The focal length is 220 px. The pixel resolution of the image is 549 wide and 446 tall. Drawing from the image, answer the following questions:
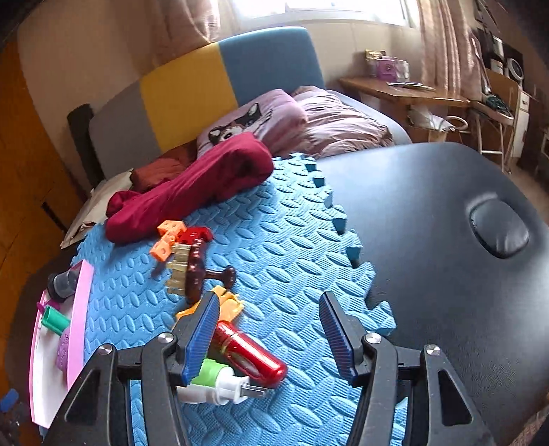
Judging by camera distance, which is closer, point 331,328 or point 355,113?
point 331,328

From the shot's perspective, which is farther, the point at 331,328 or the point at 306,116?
the point at 306,116

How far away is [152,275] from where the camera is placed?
24.9cm

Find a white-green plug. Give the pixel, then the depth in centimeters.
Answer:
[217, 383], 11.1 centimeters

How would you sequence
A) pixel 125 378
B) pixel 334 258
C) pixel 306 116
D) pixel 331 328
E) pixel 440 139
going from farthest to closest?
pixel 440 139 > pixel 306 116 > pixel 334 258 > pixel 331 328 > pixel 125 378

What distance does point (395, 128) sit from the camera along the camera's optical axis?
1.542 feet

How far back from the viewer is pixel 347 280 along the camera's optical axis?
0.19m

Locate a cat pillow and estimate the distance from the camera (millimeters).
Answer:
(259, 122), 567 millimeters

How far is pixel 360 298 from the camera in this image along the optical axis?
0.18 metres

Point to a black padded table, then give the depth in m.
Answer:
(450, 256), 0.185 m

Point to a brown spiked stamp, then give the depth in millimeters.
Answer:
(196, 273), 174 millimeters

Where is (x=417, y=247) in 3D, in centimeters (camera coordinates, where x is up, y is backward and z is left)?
(-2.4, -20.5, -16.2)

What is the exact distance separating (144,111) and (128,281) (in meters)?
0.82

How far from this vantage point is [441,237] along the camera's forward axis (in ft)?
0.68

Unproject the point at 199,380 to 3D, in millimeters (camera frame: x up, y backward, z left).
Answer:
(-103, -108, 49)

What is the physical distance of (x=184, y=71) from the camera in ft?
2.21

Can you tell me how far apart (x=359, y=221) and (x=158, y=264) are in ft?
0.88

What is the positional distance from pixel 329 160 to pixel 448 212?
23.4 centimetres

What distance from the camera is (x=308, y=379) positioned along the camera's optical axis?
135mm

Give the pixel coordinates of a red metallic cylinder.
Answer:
(252,358)

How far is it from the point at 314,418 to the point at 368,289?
0.12 m

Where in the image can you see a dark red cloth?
(196, 189)

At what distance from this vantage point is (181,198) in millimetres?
296
